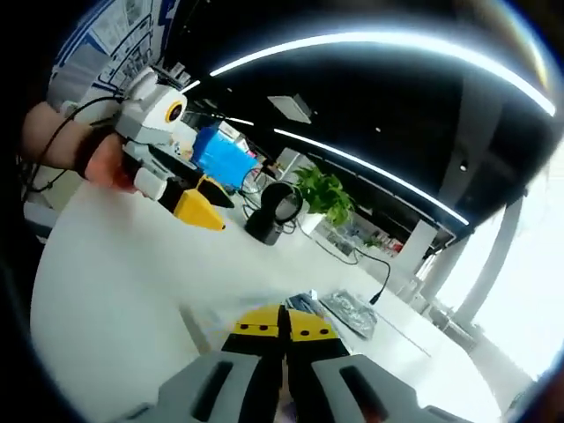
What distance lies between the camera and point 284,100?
3557mm

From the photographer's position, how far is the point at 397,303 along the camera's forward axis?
2.185 feet

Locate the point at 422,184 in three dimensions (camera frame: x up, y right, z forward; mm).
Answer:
(684, 2688, 3182)

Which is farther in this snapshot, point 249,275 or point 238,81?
point 238,81

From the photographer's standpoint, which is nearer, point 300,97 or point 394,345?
point 394,345

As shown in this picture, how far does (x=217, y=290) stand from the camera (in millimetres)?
170

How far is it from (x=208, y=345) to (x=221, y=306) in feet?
0.17

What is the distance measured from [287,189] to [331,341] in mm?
345

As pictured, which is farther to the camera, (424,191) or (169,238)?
(424,191)

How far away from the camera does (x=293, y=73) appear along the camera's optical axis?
2.71 m

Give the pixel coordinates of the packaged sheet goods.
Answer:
[304,304]

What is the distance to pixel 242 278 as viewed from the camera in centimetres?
22.2

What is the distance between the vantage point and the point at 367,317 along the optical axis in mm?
328

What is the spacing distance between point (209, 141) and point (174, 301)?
0.55 meters

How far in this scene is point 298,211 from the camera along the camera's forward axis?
1.402 ft

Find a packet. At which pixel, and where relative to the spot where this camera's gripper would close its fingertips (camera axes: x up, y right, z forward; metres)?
[348, 310], offset (-0.122, 0.093, 0.186)

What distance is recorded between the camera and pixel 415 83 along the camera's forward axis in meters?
1.44

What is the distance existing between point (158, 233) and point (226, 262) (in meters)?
0.10

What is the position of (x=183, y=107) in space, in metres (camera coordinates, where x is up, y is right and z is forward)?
(0.127, -0.126, 0.159)
